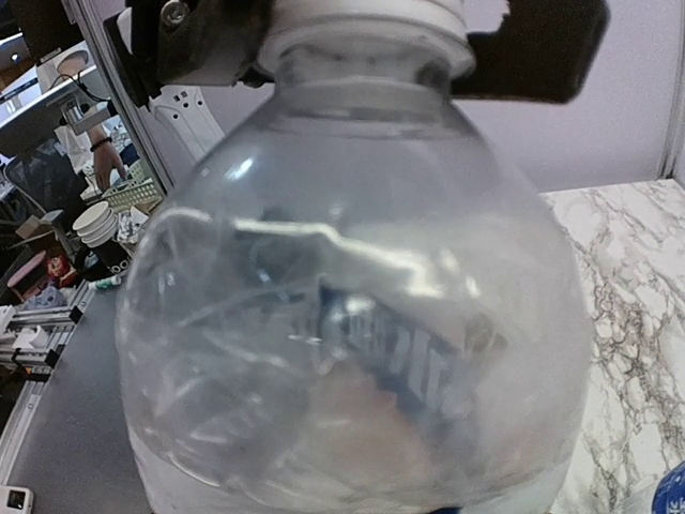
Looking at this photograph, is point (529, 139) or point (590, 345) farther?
point (529, 139)

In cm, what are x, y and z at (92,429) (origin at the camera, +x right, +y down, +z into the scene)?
(-34.9, 25.5, 41.5)

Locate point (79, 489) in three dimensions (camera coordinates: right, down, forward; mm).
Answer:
(-340, 316, 343)

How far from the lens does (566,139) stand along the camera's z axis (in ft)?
1.818

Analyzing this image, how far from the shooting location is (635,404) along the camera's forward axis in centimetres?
27.8

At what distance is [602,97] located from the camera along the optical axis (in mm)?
492

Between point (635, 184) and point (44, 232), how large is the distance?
10.084 ft

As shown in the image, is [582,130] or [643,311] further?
[582,130]

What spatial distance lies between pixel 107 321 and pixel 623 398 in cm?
78.7

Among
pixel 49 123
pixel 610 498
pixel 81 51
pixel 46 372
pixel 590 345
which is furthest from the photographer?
pixel 49 123

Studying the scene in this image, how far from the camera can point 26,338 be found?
58.9 centimetres

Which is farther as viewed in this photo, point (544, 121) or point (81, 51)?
point (81, 51)

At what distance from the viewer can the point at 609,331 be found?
1.151 feet

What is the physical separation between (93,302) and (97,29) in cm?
52.0

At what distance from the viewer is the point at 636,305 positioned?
36.0cm

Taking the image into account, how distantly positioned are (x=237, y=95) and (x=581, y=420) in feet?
2.241

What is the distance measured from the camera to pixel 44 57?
522mm

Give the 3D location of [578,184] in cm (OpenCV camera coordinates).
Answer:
(48.3, -13.6, 61.0)

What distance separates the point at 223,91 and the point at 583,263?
25.12 inches

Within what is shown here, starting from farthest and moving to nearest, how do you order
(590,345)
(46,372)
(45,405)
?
(46,372), (45,405), (590,345)

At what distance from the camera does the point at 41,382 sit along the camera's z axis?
1.661 feet

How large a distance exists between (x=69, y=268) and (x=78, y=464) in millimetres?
2167

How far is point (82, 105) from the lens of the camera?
661 millimetres
